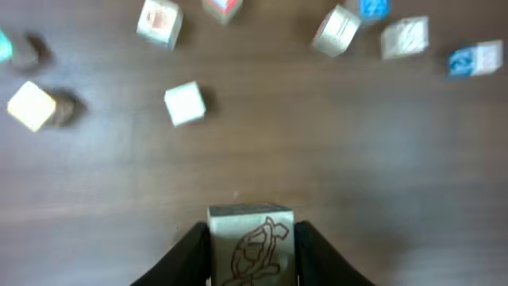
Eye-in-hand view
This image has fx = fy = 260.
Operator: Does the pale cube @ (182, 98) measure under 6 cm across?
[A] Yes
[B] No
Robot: [A] Yes
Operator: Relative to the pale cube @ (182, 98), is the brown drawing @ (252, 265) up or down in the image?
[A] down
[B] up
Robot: [A] down
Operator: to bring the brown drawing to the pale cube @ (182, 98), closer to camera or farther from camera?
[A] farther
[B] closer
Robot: [A] farther
